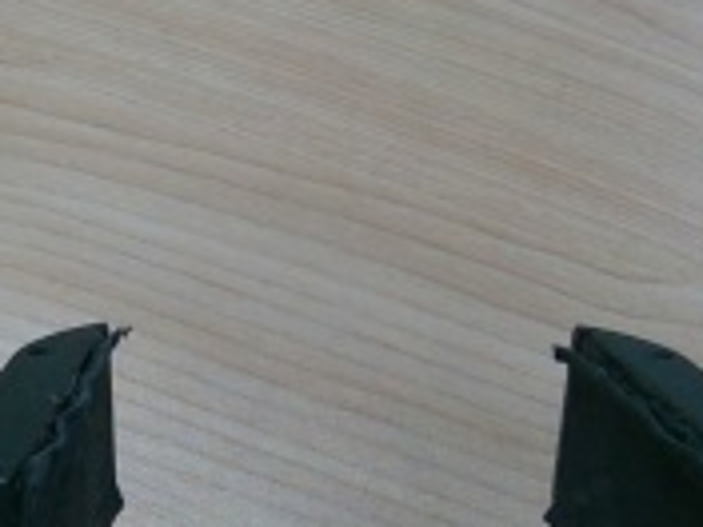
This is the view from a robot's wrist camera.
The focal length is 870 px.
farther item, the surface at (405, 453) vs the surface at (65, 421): the surface at (405, 453)
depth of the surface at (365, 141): 8.4 inches
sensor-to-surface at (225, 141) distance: 8.2 inches
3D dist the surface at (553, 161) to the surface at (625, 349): 4.9 inches
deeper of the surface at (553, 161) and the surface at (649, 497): the surface at (553, 161)
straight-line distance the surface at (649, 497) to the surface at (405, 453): 3.1 inches
